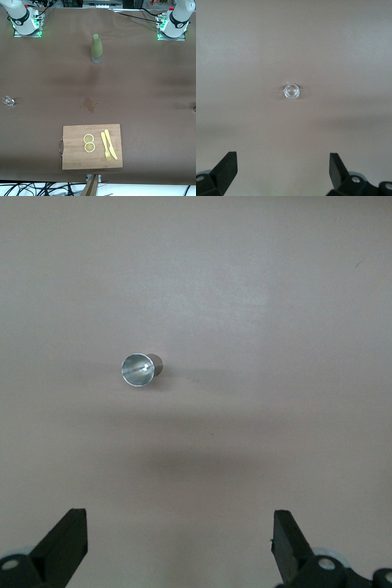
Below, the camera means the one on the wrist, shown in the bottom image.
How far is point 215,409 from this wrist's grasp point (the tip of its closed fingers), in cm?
42.3

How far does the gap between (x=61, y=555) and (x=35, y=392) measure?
53.0 cm

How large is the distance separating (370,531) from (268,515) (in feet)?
0.677

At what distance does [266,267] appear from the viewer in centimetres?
54.3

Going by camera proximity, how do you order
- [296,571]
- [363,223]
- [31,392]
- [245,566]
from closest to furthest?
[296,571], [363,223], [31,392], [245,566]

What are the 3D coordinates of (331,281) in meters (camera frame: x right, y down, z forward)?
(0.234, -0.192, 0.542)

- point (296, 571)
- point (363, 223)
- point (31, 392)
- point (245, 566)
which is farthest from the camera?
point (245, 566)

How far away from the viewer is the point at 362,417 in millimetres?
575

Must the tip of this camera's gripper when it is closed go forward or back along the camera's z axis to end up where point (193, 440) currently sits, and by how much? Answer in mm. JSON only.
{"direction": "forward", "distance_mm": 429}

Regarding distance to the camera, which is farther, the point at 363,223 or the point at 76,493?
the point at 76,493

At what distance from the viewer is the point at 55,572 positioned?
12.0 centimetres

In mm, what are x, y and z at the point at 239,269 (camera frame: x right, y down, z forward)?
(74, -211, 545)

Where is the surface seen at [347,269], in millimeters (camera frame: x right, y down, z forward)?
(261, -212, 538)

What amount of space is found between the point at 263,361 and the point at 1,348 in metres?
0.476

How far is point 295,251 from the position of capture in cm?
53.7

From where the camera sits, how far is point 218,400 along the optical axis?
58.0 cm

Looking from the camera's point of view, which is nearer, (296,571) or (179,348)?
(296,571)

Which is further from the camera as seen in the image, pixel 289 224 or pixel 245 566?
pixel 245 566

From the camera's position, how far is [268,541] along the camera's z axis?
2.027 feet

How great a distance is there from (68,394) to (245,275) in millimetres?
385

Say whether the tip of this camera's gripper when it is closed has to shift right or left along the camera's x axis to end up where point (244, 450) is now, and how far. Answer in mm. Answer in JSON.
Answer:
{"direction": "right", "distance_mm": 99}

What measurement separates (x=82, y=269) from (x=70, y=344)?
0.431 feet

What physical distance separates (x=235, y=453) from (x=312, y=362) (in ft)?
0.717

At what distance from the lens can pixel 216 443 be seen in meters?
0.592

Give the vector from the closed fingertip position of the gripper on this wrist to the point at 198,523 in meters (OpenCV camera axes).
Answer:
(0.013, 0.195, 0.453)

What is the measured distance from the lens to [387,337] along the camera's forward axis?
0.552 m

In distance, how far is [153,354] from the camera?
0.555m
